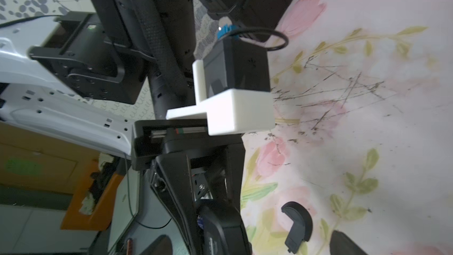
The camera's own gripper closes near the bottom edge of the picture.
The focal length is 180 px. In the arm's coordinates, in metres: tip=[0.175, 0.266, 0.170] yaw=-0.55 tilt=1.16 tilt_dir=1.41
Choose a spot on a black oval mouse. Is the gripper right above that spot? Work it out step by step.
Black oval mouse: at (225, 251)
Going straight down, the gripper lands at: (346, 252)
Error right in the picture ≈ -0.019 m
Error up in the picture ≈ -0.002 m
Picture right, in the arm's axes = (cos(yaw), sin(yaw)) = (cos(-0.55), sin(-0.55)) = (0.853, -0.523)
Picture up, in the arm's axes = (-sin(yaw), cos(yaw)) = (0.523, 0.853)
Move = error right × picture right + error up × picture up = -0.019 × (0.853, -0.523) + (-0.002) × (0.523, 0.853) = (-0.017, 0.008) m
New position = tip + move = (0.175, 0.266) + (-0.017, 0.008) = (0.158, 0.274) m
Length of the move = √((-0.017)² + 0.008²) = 0.019 m
Lined up (within 0.02 m)? 0.019 < 0.02, so yes
